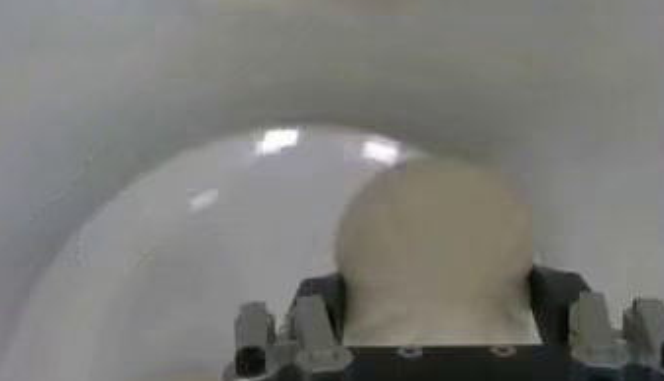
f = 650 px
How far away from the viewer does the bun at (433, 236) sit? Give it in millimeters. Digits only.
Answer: 227
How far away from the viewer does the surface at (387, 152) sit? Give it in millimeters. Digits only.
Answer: 365
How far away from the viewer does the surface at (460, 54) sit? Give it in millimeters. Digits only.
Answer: 386
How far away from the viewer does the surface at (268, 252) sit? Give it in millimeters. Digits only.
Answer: 372
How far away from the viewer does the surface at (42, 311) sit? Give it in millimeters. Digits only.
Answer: 355
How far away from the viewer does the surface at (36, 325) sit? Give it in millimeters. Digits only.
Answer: 355
